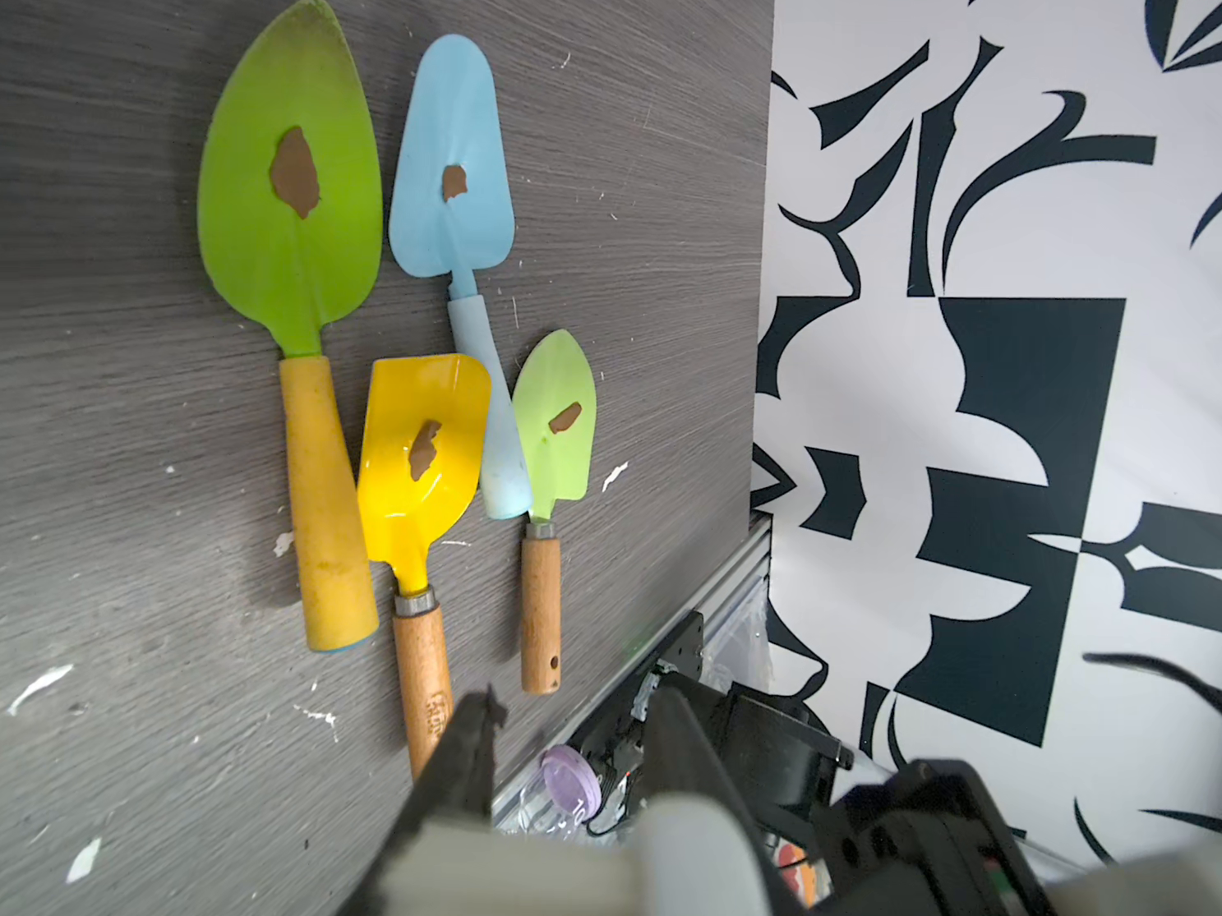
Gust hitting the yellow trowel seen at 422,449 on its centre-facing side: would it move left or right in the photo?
left
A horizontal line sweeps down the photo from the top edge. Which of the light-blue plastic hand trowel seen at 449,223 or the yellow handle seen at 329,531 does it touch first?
the light-blue plastic hand trowel
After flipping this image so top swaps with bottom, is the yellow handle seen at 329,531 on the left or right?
left
